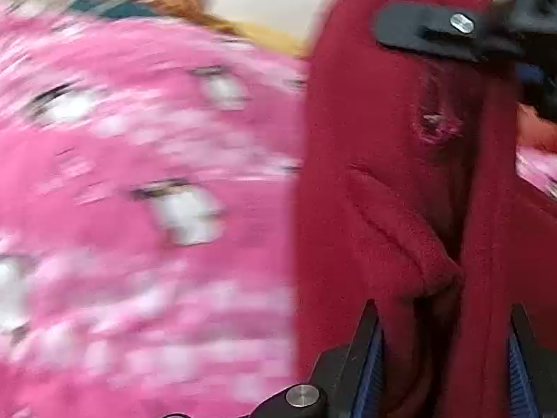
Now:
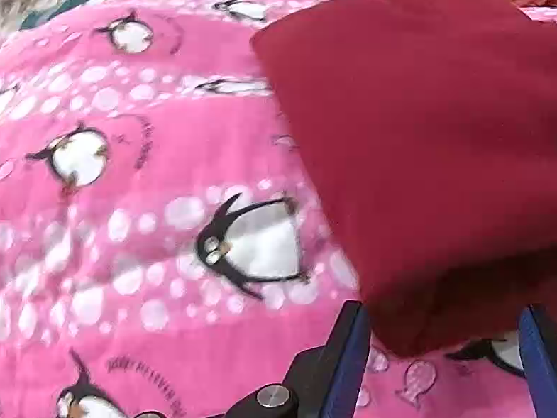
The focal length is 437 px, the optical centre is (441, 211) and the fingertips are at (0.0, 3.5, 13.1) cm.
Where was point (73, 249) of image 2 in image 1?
[162, 303]
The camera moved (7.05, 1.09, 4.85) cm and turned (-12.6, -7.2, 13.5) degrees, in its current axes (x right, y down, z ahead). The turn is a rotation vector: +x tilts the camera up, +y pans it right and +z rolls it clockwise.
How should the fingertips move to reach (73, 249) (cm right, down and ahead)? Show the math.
Same point in image 1: (162, 303)
Lens distortion: too large to triangulate
Estimated depth ≈ 15.0 cm
Right of the camera ≈ -17.2 cm
Down from the camera ≈ 1.8 cm
From the fingertips = (right, down, depth) - fingertips = (-17.2, 1.8, 15.0) - (0.0, 3.5, 13.1) = (-17.2, -1.7, 1.9) cm
Between the fingers? no
